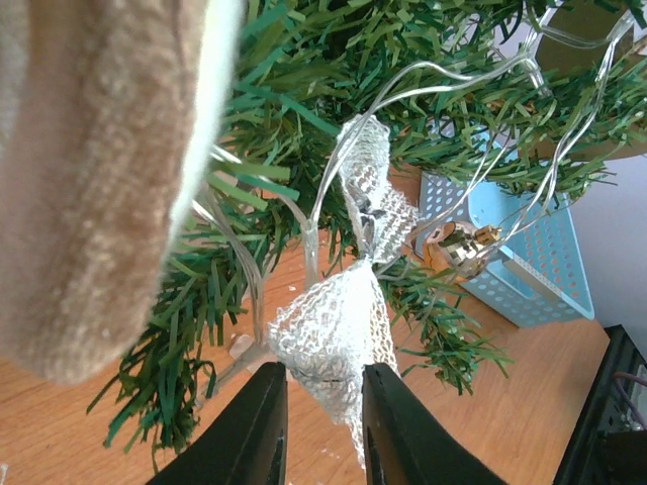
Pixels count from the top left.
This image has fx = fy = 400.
How much lateral travel brings the tool tip in line with the pale blue basket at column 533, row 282?
1. 21.4 centimetres to the left 2. 21.4 centimetres to the right
-> 2.
Along the approach direction, how far must the gripper still advance to reach the pale blue basket?
1. 28.1 centimetres 2. 63.8 centimetres 3. 42.3 centimetres
-> 1.
